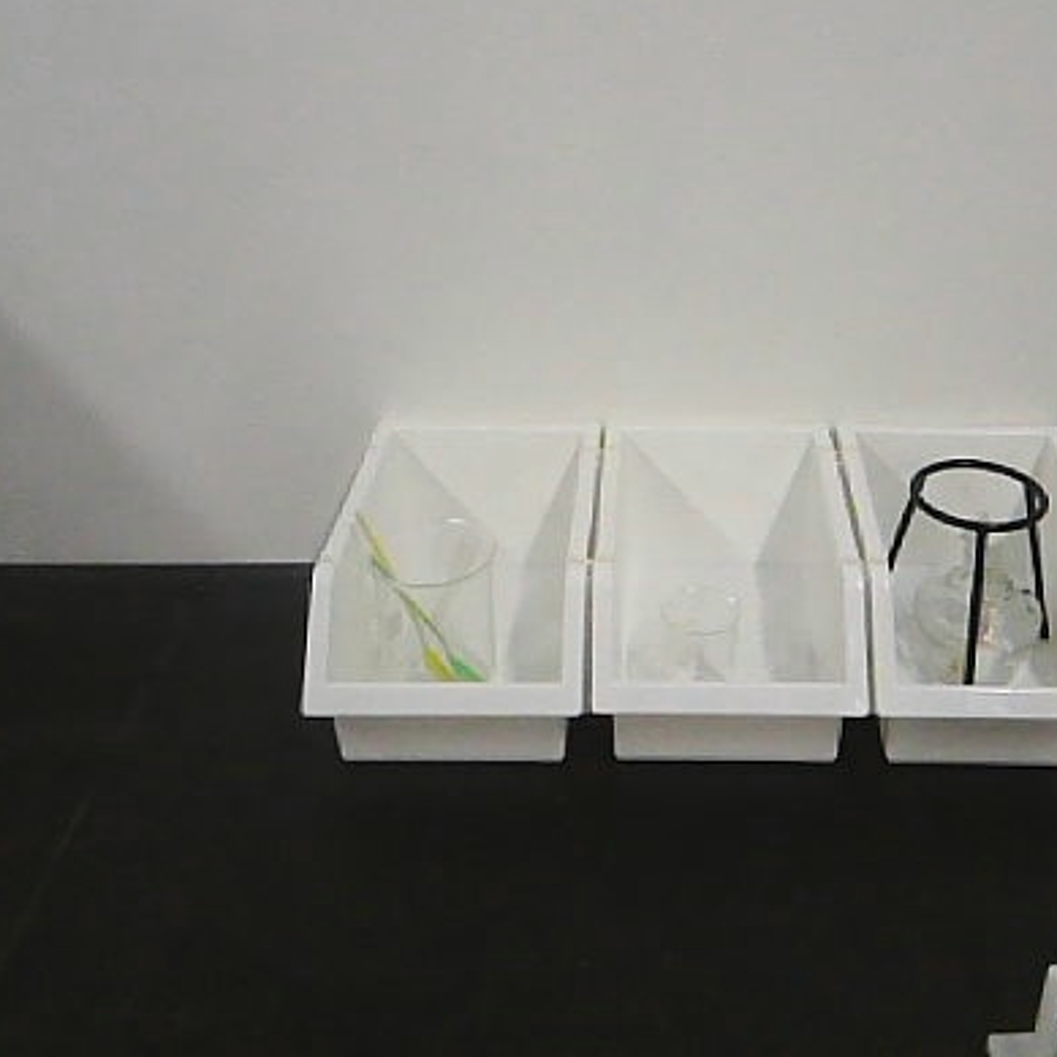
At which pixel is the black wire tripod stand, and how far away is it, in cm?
(976, 495), 92.0 cm
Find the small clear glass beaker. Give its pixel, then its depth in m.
(696, 620), 0.885 m
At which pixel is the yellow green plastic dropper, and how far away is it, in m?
(441, 653), 0.840 m
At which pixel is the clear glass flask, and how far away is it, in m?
(938, 574), 0.947 m
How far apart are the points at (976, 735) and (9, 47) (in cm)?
71.1
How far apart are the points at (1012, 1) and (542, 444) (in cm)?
41.4
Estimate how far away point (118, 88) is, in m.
0.83
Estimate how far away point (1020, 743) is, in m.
0.77
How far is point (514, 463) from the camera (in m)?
0.92
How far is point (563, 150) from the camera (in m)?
0.85
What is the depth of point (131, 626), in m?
0.92
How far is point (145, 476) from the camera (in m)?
0.94
